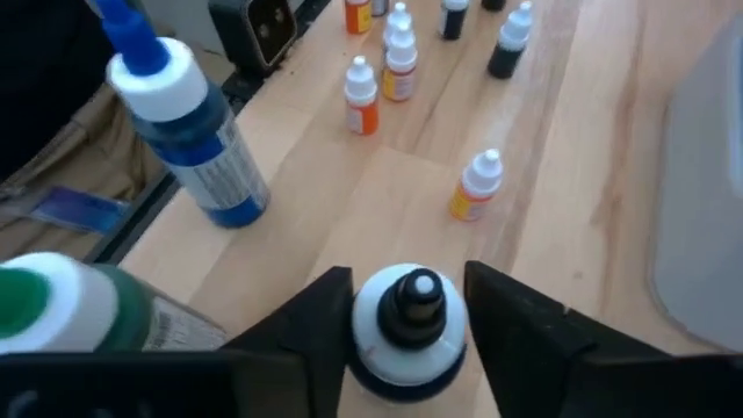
Give me the width of the white-capped bottle at (362, 108), please. Answer in a sentence.
Answer:
From the image, the width of the white-capped bottle at (362, 108) is estimated at 1.7 cm.
How far is the white-capped bottle at (362, 108) from where the picture was taken? Answer in a sentence.
Answer:
The camera's distance to the white-capped bottle at (362, 108) comes out to 21.5 cm.
